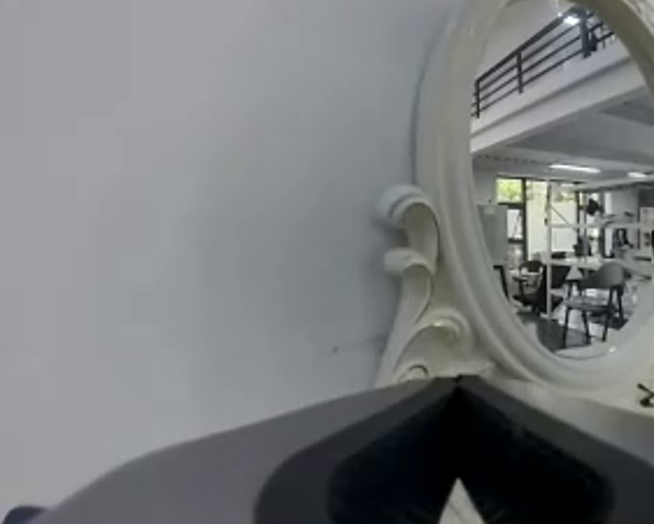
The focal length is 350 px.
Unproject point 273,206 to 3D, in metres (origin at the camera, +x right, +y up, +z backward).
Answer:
(-0.056, 0.056, -0.372)

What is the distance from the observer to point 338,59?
0.35m

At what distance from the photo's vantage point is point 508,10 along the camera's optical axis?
331 mm

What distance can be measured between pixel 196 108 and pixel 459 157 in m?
0.28

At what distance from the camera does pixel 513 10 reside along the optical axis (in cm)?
33.6

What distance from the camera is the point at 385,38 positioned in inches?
13.94

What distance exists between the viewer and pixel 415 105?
366 mm

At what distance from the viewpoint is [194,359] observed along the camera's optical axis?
0.39m

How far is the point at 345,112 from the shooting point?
364 millimetres

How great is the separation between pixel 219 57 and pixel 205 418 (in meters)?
0.38

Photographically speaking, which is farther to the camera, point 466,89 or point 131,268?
point 131,268

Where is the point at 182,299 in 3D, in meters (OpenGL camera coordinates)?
(-0.149, -0.039, -0.378)

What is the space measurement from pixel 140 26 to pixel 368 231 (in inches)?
13.27

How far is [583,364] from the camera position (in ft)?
1.28

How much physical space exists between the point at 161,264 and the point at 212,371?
121mm

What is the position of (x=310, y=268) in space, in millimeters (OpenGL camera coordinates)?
(-17, -7, -383)

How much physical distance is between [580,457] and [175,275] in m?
0.38

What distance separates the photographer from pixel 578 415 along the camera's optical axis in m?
0.07

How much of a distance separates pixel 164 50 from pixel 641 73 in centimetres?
72.9
